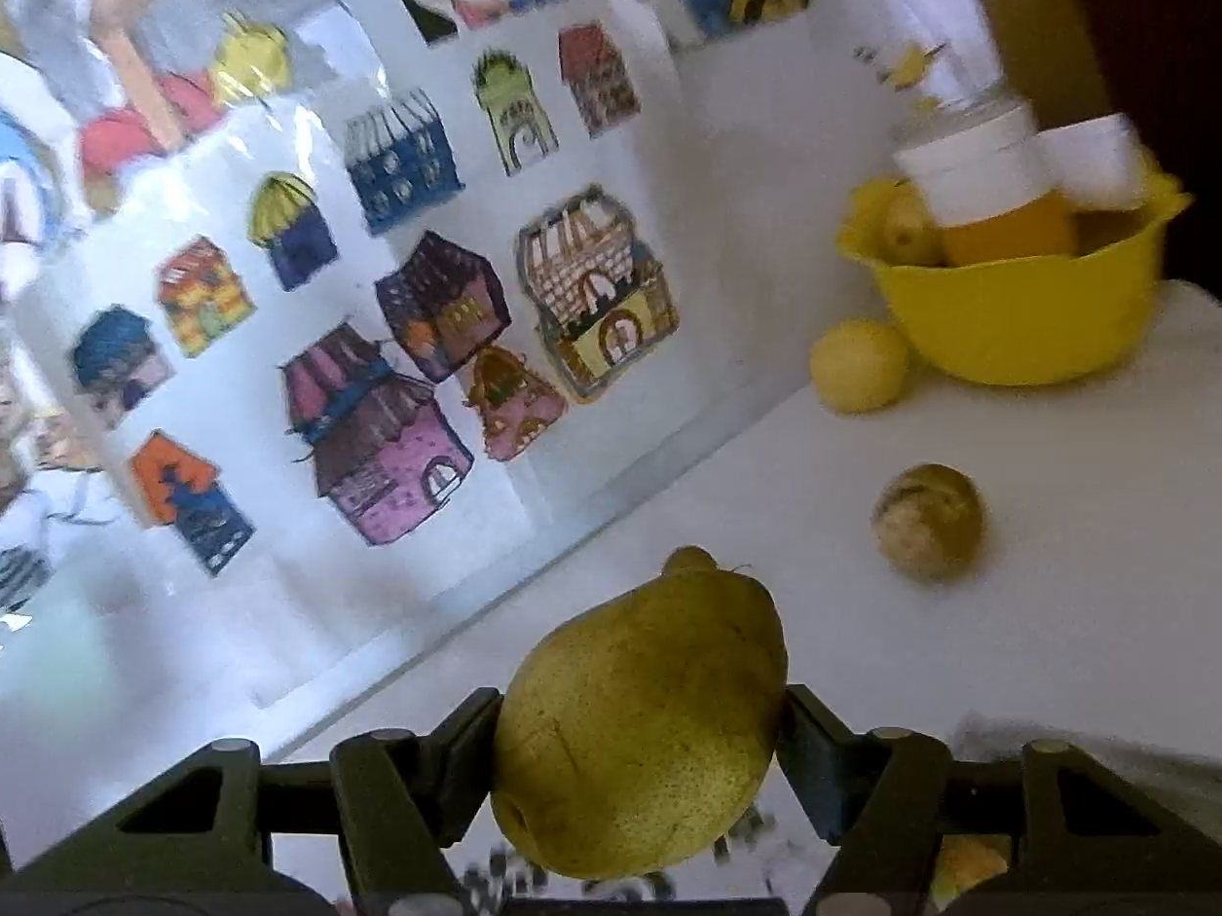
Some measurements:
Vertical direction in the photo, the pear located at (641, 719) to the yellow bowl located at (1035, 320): up.
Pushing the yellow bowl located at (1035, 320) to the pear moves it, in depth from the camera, closer
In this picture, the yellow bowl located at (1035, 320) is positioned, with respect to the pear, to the right.
